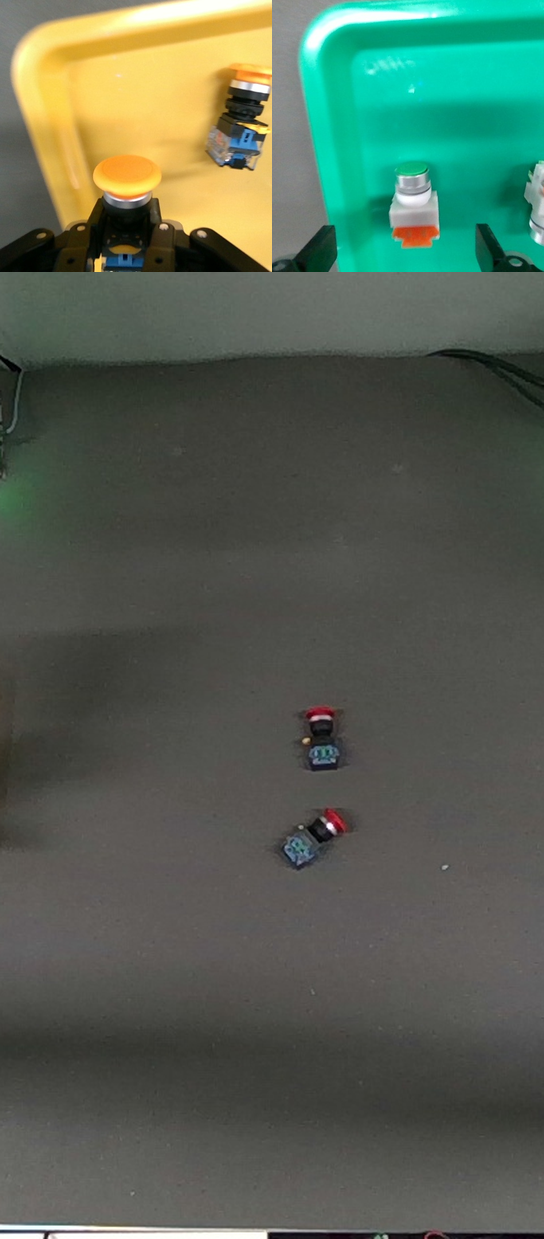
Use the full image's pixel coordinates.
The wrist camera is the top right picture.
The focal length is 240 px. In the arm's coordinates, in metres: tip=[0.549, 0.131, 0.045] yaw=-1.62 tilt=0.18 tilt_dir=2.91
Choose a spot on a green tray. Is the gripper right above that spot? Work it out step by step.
Green tray: pixel (482, 91)
Where the gripper would land: (409, 222)
Offset right in the picture ≈ 0.056 m
Offset up in the picture ≈ 0.096 m
Picture right, in the arm's axes = (cos(yaw), sin(yaw)) = (cos(-1.62), sin(-1.62)) = (-0.049, -0.999)
Picture up, in the arm's axes = (-sin(yaw), cos(yaw)) = (0.999, -0.049)
Move = offset right × picture right + offset up × picture up = 0.056 × (-0.049, -0.999) + 0.096 × (0.999, -0.049) = (0.093, -0.061) m
Goal = tip + move = (0.549, 0.131) + (0.093, -0.061) = (0.642, 0.070) m
Distance to move = √(0.093² + (-0.061)²) = 0.111 m
Lined up (within 0.02 m)? 0.111 ≥ 0.02, so no
